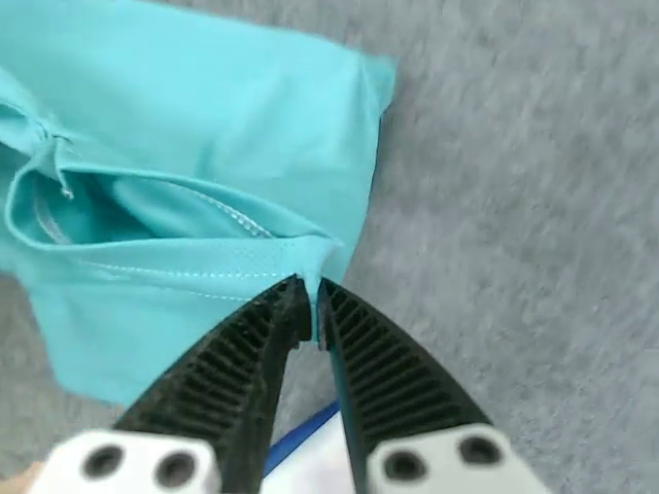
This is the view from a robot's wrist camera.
Query: Give me the depth of the point at (159, 40).
Result: 9.6 in.
Query: Measure the straight-line distance from the point at (159, 40) to the point at (41, 418).
Result: 8.8 in.
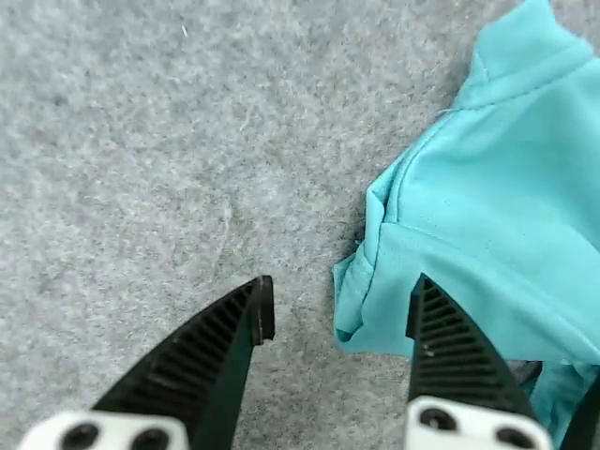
Query: Give me the depth of the point at (242, 433).
Result: 8.1 in.
Query: Measure the straight-line distance from the grey desk @ (141, 141) to the point at (30, 250).
Result: 2.4 in.
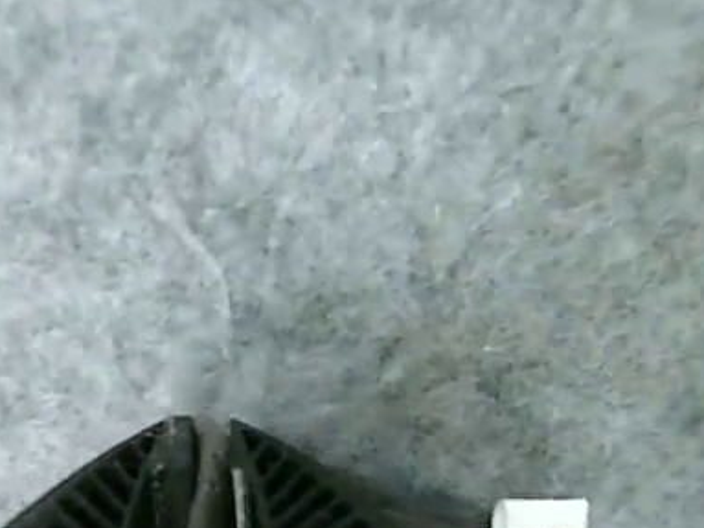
Query: Give me the depth of the grey table @ (225, 98).
Result: 4.4 in.
Query: Measure the straight-line distance from the grey table @ (225, 98) to the point at (282, 267).
Result: 1.0 in.
